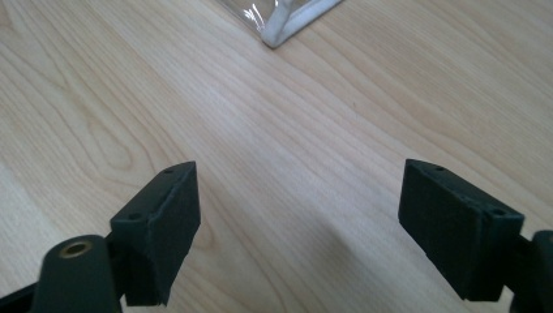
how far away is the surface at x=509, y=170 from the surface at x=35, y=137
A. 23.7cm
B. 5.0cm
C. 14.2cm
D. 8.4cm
A. 23.7cm
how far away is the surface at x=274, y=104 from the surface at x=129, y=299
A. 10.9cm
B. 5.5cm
A. 10.9cm
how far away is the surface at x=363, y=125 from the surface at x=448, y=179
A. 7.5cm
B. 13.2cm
A. 7.5cm
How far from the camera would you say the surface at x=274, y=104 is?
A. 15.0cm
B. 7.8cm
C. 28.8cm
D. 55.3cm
A. 15.0cm
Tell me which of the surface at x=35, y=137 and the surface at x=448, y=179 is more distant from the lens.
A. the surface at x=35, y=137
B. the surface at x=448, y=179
A. the surface at x=35, y=137
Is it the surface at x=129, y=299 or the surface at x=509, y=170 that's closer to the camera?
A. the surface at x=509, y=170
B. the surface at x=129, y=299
B. the surface at x=129, y=299
